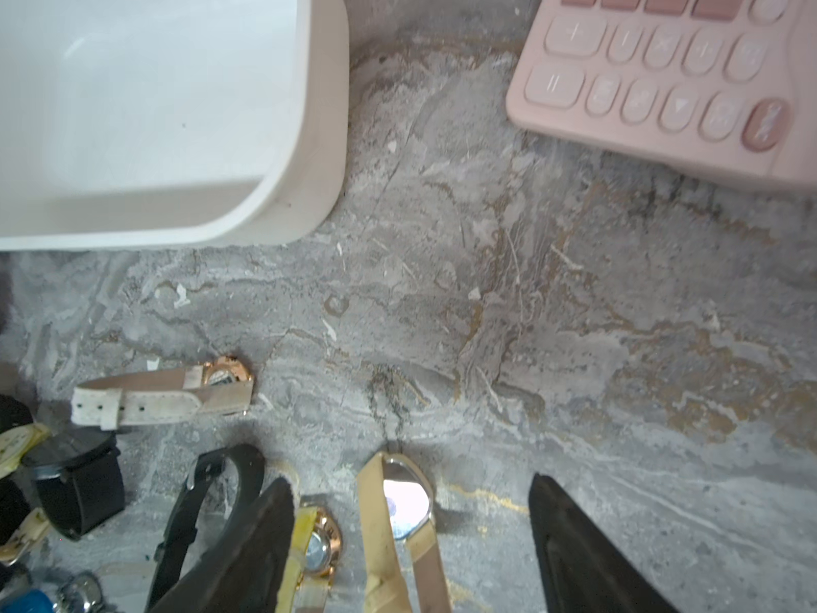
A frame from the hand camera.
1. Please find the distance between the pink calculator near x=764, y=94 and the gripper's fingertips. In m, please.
Roughly 0.180m.
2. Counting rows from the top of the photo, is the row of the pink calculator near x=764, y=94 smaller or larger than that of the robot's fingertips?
The row number is smaller for the pink calculator near x=764, y=94.
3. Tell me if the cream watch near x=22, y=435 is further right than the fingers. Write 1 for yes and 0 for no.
0
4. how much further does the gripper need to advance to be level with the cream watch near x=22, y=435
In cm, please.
9.3cm more.
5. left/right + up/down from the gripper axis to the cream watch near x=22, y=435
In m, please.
Move the gripper 0.250m left and 0.079m down.
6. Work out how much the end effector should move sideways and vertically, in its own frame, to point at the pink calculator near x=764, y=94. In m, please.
It's 0.128m right and 0.095m up.
